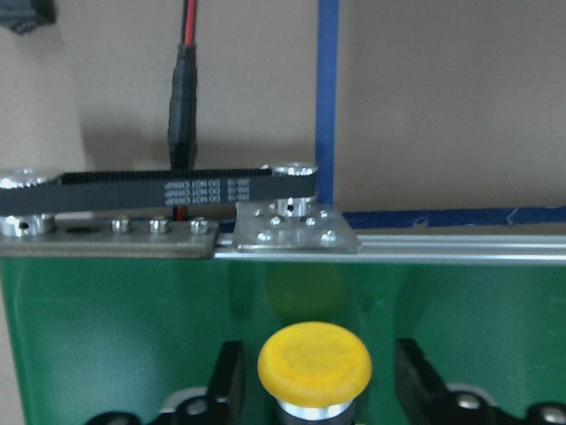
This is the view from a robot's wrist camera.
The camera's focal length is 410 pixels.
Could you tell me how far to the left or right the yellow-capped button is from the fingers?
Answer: 0.3 cm to the left
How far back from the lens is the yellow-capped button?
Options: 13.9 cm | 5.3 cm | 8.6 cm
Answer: 13.9 cm
